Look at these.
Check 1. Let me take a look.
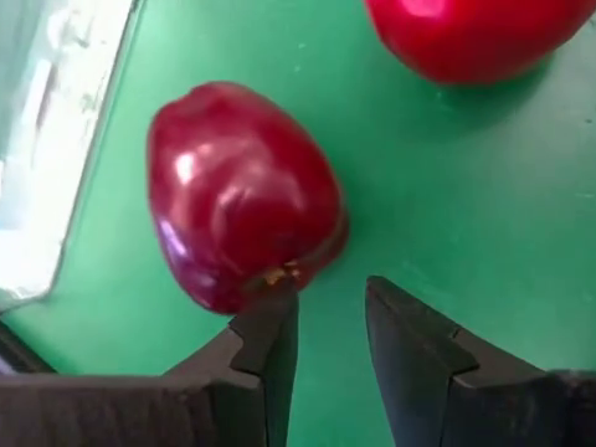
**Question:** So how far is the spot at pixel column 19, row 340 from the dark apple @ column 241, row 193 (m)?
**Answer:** 0.226

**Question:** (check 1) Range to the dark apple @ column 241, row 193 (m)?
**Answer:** 0.121

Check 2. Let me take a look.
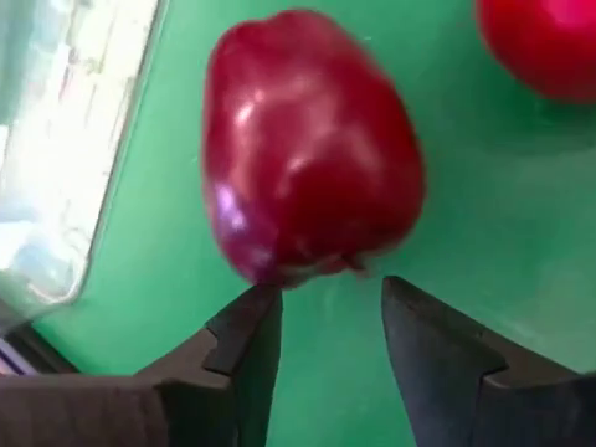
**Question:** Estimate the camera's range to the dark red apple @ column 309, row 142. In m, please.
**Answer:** 0.095

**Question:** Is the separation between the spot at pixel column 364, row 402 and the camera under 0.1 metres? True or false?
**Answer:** false

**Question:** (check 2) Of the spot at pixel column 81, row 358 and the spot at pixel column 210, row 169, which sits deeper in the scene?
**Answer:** spot at pixel column 81, row 358

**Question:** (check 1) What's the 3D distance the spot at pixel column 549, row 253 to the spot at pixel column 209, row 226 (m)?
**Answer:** 0.120

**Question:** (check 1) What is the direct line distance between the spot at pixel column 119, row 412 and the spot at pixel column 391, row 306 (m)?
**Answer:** 0.061

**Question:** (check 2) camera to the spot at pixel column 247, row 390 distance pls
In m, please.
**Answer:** 0.065

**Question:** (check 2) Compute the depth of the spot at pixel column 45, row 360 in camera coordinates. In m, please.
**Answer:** 0.234

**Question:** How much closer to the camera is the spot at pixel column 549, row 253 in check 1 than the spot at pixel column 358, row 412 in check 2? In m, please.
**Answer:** 0.026

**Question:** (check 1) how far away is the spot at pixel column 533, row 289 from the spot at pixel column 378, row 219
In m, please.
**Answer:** 0.063

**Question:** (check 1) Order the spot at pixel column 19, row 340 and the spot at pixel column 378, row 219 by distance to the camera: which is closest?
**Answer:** spot at pixel column 378, row 219

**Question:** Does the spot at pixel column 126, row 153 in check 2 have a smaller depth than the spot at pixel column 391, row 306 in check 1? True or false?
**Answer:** false

